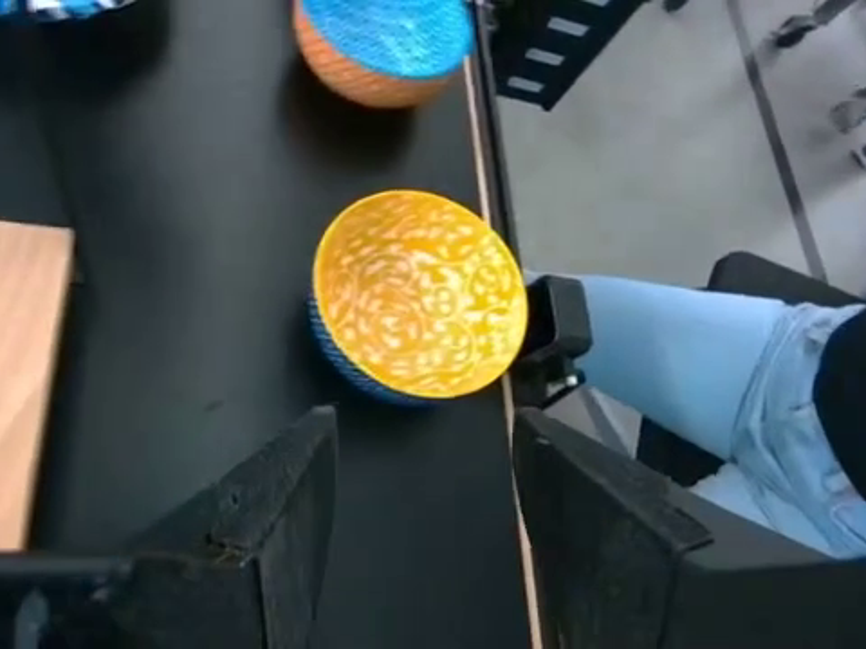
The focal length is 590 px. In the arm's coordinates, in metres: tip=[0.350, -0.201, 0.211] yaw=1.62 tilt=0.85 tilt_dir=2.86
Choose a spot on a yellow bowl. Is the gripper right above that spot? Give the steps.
Yellow bowl: at (417, 294)
Spot straight below the gripper: (245, 540)
Gap right in the picture ≈ 0.088 m
Gap up in the picture ≈ 0.144 m
Picture right, in the arm's axes = (cos(yaw), sin(yaw)) = (cos(1.62), sin(1.62)) = (-0.049, 0.999)
Picture up, in the arm's axes = (-sin(yaw), cos(yaw)) = (-0.999, -0.049)
Move = gap right × picture right + gap up × picture up = 0.088 × (-0.049, 0.999) + 0.144 × (-0.999, -0.049) = (-0.148, 0.081) m
New position = tip + move = (0.350, -0.201) + (-0.148, 0.081) = (0.202, -0.120) m
Distance to move = √((-0.148)² + 0.081²) = 0.169 m
Lined up (within 0.02 m)? 0.169 ≥ 0.02, so no
